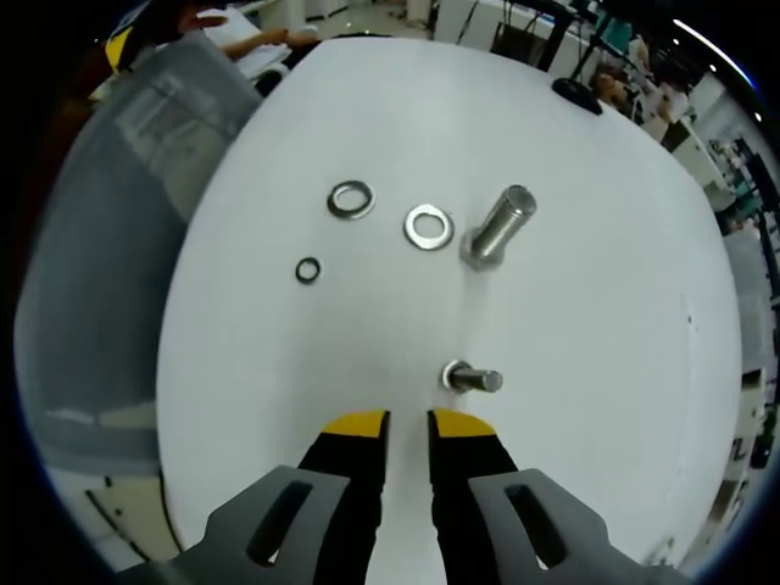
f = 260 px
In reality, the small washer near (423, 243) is 1.4 in wide.
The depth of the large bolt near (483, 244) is 6.0 in.
